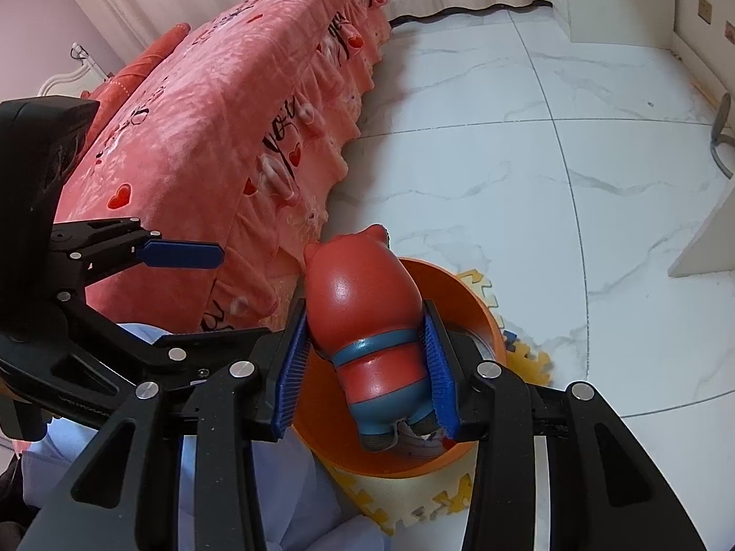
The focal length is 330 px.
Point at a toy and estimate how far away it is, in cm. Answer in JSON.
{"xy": [361, 307], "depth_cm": 9.8}
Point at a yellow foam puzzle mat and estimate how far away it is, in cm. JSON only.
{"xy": [529, 354], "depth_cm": 51.5}
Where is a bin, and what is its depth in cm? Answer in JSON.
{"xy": [472, 297], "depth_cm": 26.6}
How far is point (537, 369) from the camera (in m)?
0.493
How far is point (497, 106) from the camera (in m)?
0.901
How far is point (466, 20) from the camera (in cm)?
132.0
